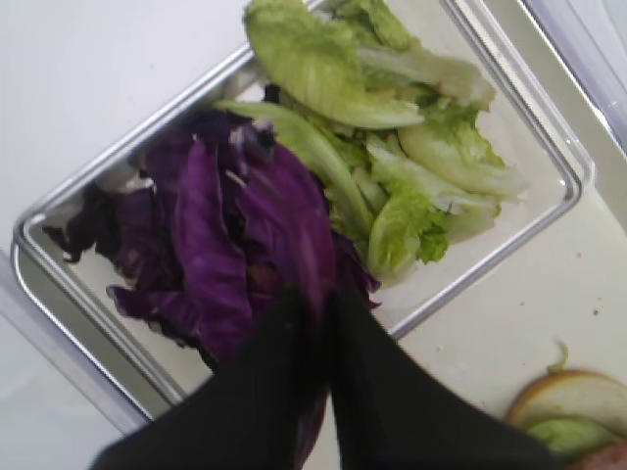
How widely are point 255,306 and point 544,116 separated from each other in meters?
0.170

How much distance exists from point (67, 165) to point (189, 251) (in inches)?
3.01

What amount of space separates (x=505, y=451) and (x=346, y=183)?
15.2 centimetres

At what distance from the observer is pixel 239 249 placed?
8.11 inches

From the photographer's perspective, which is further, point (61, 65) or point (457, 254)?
point (457, 254)

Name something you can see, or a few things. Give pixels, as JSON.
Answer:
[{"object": "purple cabbage leaf", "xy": [284, 214]}]

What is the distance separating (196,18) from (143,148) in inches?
2.59

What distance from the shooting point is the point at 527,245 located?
0.251 meters

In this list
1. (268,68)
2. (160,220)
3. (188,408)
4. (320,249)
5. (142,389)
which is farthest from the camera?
(142,389)

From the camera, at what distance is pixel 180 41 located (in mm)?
223

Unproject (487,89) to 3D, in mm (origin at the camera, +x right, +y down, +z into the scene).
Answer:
(69, -49, 194)

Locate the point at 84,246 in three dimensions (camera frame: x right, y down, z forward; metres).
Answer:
(-0.096, 0.014, 0.202)

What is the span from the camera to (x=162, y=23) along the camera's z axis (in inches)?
8.71

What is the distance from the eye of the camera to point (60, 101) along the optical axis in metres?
0.222

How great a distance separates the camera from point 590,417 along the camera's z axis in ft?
0.822

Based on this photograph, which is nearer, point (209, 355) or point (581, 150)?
point (209, 355)

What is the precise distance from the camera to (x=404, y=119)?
194 mm

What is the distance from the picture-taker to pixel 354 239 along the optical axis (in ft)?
0.711
